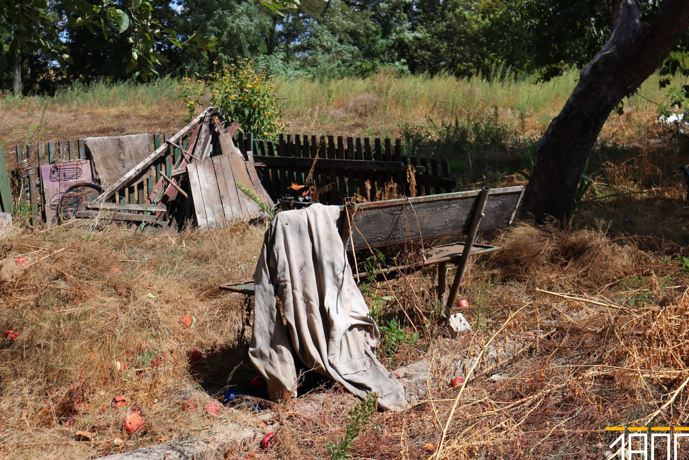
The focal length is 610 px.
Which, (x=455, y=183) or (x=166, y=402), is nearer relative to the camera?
(x=166, y=402)

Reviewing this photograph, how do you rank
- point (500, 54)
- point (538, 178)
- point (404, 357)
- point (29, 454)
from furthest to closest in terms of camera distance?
point (500, 54) → point (538, 178) → point (404, 357) → point (29, 454)

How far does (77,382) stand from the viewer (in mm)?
3368

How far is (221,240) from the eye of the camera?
6.45 meters

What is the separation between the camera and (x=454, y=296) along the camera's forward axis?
170 inches

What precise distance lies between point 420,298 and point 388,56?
81.2ft

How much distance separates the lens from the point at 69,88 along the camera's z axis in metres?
17.8

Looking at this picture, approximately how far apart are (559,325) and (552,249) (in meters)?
1.77

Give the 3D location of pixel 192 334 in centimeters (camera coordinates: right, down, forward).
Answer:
(-104, 71, 419)

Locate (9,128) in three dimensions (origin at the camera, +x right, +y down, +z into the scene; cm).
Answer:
(-663, -201, 1212)

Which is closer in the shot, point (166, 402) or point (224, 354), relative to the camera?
point (166, 402)

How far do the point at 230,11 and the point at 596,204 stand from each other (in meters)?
19.8

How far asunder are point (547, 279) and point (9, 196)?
5.74 meters

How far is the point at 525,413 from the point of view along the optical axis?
313 centimetres

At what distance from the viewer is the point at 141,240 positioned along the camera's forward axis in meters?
6.43

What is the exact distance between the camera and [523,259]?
18.6 feet

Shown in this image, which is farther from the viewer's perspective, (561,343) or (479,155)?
(479,155)

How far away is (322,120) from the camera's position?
12923 millimetres

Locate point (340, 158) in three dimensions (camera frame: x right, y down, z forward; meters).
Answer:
(-0.04, -0.84, 7.22)

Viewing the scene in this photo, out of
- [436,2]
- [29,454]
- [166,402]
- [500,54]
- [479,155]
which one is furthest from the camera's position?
[436,2]

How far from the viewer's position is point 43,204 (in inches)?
277

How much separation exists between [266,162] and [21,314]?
171 inches

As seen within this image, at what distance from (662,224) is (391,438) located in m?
5.38
